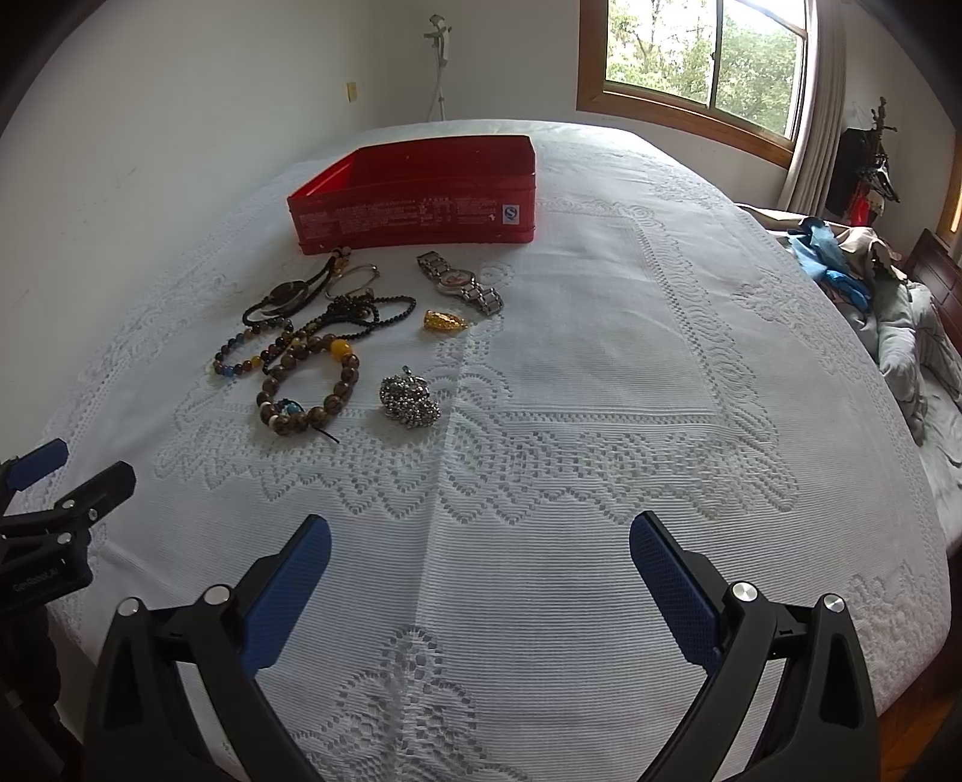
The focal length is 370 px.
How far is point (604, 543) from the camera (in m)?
0.146
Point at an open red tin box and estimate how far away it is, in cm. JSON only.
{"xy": [415, 208], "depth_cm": 29.5}
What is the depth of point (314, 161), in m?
0.703
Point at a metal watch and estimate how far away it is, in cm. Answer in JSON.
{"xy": [460, 283], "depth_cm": 26.4}
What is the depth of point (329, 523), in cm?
15.9
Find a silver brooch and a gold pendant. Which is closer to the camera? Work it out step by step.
Silver brooch: pixel (410, 400), depth: about 19.2 cm
Gold pendant: pixel (444, 320), depth: about 23.8 cm
Compare the depths: 19.2 < 23.8
Answer: silver brooch
